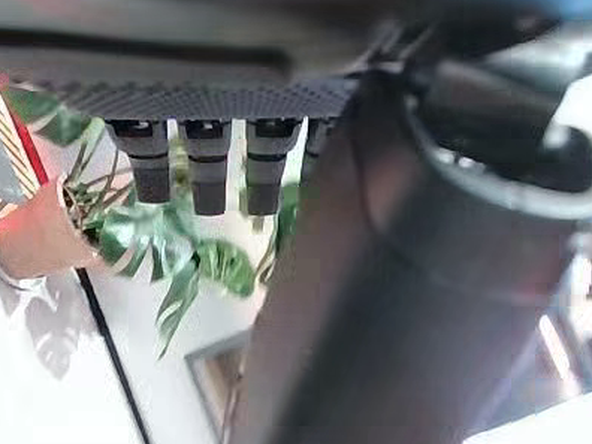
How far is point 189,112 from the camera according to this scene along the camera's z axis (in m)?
0.09

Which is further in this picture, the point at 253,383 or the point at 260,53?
the point at 253,383

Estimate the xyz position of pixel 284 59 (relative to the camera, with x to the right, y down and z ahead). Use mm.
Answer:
(-2, -22, 60)

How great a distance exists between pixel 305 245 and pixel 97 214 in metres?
1.08

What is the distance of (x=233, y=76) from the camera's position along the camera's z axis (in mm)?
63

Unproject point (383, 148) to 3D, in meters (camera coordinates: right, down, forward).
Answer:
(0.011, -0.009, 0.060)

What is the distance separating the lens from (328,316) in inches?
2.78

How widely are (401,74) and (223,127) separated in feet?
0.28

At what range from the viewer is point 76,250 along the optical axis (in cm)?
107.8

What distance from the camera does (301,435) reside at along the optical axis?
3.05 inches

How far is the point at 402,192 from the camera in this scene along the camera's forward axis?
0.06 metres

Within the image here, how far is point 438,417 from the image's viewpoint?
0.238 ft

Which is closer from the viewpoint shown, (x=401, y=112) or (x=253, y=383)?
(x=401, y=112)

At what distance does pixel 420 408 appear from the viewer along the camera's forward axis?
72 mm

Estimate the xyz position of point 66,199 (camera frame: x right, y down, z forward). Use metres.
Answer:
(-0.576, -0.058, 1.081)

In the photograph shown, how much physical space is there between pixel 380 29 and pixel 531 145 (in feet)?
0.08

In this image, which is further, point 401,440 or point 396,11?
point 401,440

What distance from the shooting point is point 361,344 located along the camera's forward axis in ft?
0.23

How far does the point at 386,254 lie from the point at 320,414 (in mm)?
31

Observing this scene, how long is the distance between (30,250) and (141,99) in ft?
3.80
